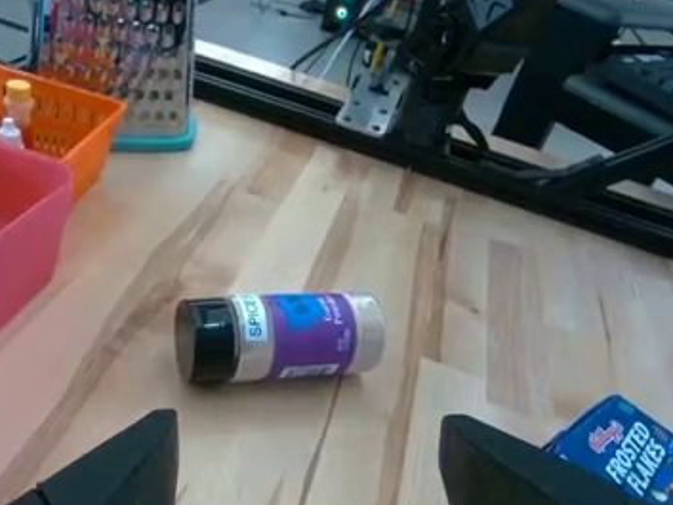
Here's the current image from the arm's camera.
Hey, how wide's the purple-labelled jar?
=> 4.6 cm
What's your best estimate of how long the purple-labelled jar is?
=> 11.4 cm
